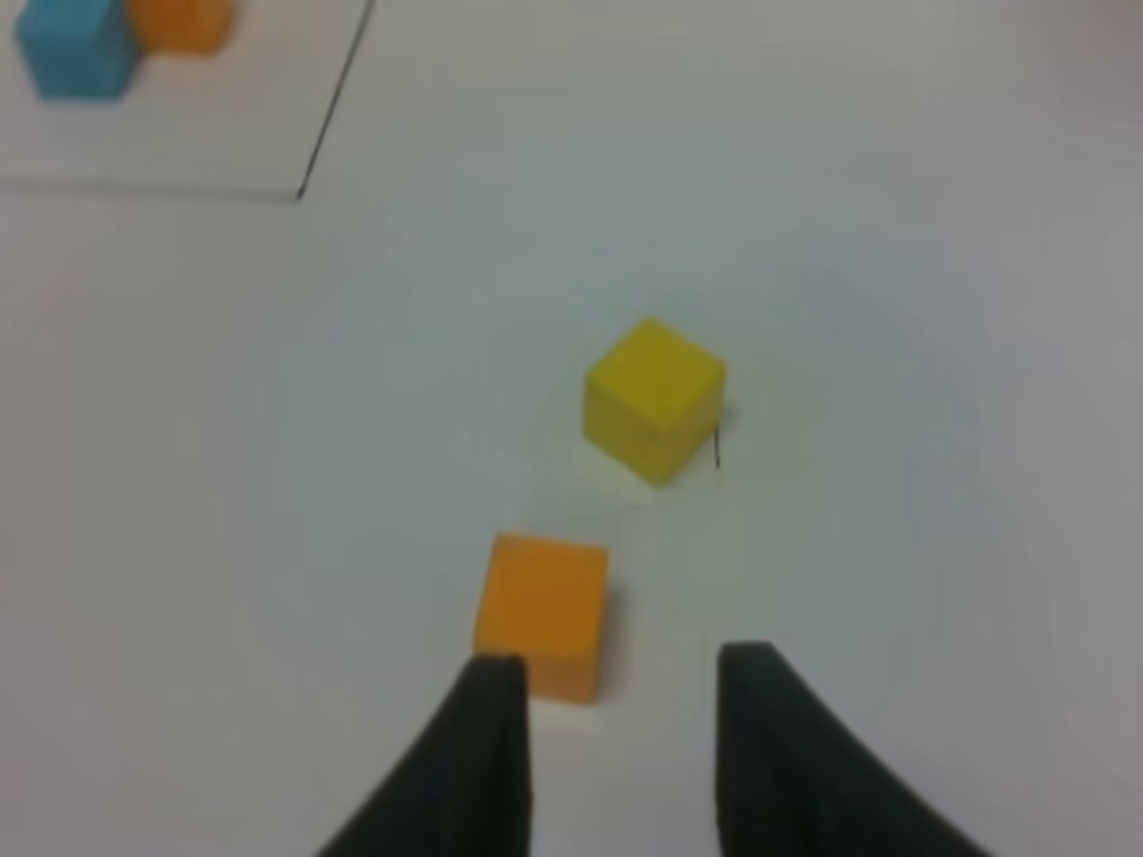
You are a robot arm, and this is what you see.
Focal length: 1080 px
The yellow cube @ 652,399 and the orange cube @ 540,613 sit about 9.7 cm from each other.
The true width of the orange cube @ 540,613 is 4.1 cm.
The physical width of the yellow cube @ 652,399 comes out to 5.4 cm.
